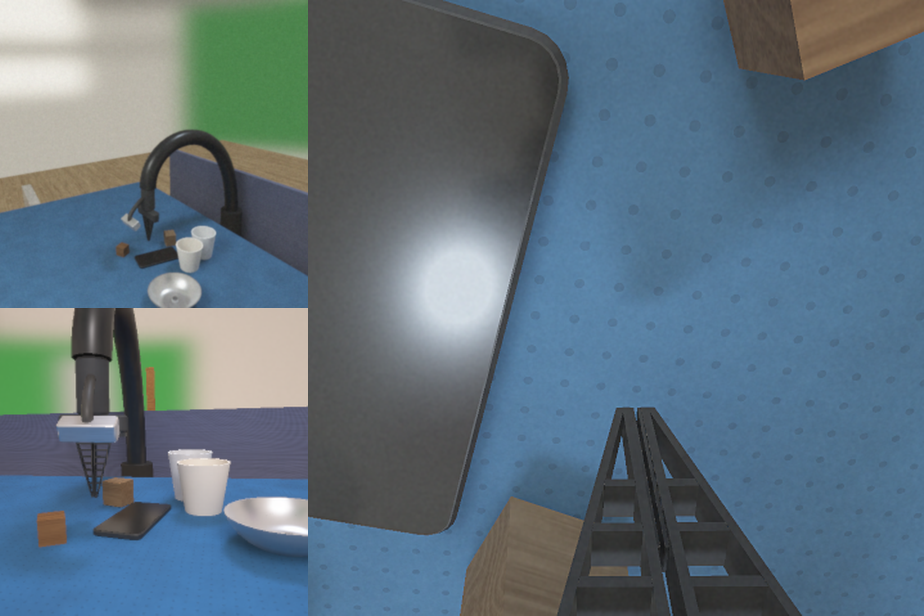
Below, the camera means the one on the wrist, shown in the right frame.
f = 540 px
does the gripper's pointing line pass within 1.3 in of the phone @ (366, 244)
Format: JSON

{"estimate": false}

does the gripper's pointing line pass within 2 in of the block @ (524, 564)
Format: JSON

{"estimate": false}

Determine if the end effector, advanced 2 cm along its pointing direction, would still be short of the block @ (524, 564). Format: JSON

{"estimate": false}

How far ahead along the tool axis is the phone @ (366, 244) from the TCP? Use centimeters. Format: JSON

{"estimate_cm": 2.3}

